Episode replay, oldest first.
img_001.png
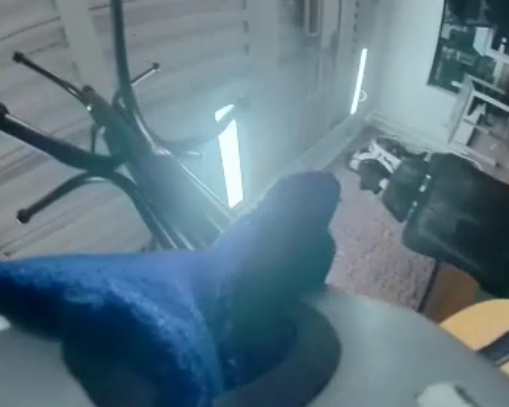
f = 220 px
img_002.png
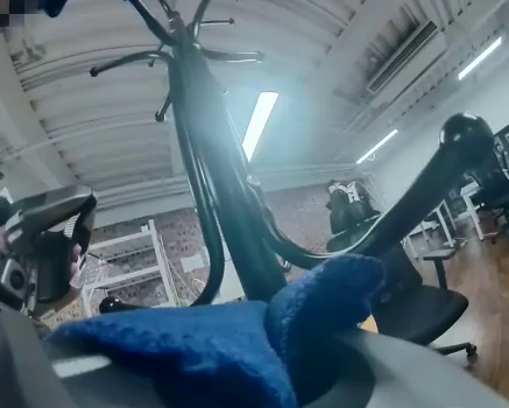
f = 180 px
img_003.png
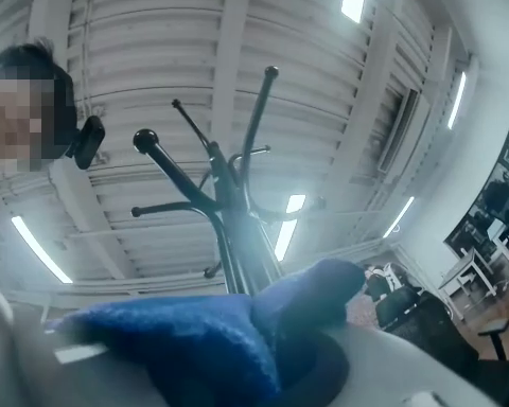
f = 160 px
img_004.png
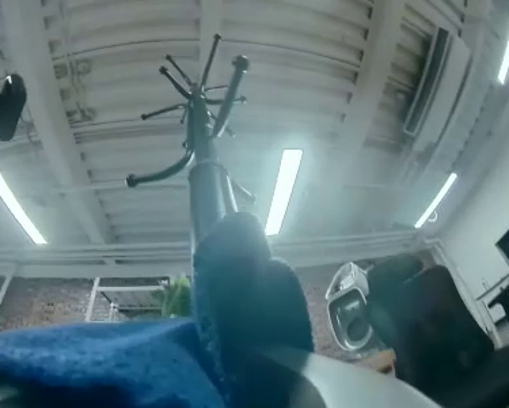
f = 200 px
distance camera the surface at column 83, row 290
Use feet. 7.4 ft
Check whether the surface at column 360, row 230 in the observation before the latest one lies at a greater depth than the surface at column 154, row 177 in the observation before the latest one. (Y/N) Y
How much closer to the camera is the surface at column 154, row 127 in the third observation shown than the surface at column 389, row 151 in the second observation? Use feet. 8.3 ft
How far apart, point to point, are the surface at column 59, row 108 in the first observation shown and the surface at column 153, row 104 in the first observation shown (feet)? 2.7 ft
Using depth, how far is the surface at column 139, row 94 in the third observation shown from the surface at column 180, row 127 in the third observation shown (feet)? 1.7 ft
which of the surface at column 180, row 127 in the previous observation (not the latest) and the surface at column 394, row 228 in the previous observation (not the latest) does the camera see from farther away The surface at column 394, row 228 in the previous observation (not the latest)
